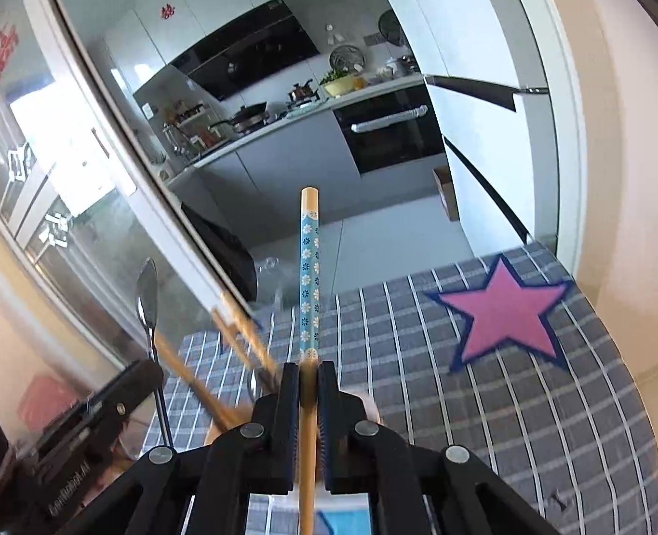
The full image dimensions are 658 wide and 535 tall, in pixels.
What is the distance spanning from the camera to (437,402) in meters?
0.301

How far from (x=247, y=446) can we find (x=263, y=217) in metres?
2.057

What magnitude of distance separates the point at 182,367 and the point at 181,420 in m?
0.277

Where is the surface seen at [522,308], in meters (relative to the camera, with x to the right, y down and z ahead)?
(0.271, 0.050, 0.346)

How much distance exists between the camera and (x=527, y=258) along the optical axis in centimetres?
40.9

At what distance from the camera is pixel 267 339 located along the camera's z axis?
0.501 meters

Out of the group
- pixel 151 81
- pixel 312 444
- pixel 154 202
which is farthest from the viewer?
pixel 151 81

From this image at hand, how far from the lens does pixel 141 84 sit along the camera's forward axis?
1597 millimetres

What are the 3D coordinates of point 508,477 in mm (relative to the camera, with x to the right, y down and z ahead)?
(185, 197, 196)

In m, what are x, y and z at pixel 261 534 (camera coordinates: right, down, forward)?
(-0.071, 0.301, 0.228)

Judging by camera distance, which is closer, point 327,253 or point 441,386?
point 441,386

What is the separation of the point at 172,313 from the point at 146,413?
2.470ft

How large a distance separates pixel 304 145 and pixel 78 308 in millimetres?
1480

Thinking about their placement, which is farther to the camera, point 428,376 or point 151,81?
point 151,81

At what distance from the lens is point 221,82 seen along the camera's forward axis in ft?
6.024

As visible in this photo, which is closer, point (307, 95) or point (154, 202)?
point (154, 202)

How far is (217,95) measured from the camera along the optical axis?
1.909 meters

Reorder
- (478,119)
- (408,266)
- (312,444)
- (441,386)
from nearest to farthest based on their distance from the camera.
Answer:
(312,444) < (441,386) < (478,119) < (408,266)

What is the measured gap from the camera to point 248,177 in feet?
6.097

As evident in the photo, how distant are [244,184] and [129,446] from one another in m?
1.698

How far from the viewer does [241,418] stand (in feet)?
0.784

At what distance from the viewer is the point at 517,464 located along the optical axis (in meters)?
0.202

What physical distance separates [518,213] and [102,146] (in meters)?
0.793
